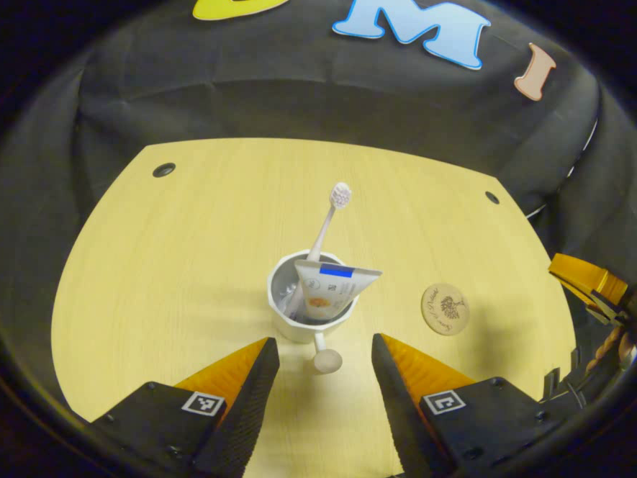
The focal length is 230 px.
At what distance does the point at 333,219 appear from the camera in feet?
1.306

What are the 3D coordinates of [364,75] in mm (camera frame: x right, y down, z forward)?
(118, -504, 461)

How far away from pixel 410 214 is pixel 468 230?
153 millimetres

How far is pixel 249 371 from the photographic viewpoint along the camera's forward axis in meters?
0.099

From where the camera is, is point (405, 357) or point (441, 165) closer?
point (405, 357)

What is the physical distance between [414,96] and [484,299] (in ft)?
2.054

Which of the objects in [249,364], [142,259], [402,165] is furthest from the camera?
[402,165]

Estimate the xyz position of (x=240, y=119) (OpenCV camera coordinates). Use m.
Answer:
(-0.229, -0.396, 0.557)

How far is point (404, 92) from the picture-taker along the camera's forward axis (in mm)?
500

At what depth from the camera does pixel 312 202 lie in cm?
41.6

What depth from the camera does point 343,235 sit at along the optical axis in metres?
0.377

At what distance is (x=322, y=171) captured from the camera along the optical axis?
490mm

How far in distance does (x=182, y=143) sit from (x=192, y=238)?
40.9 cm

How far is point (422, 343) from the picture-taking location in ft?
0.870

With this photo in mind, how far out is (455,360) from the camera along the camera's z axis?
0.821 ft

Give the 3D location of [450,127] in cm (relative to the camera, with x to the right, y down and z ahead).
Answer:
(40.3, -40.0, 54.9)

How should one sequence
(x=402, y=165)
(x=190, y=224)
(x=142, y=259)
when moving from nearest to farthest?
(x=142, y=259) → (x=190, y=224) → (x=402, y=165)

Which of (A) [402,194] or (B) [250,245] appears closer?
(B) [250,245]

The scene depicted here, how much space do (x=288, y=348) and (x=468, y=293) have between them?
30.9 centimetres

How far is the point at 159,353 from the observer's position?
0.205 meters

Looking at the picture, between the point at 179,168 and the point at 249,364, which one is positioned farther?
the point at 179,168

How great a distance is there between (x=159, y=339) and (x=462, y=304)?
0.451 meters

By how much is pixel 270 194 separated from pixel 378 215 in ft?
0.674
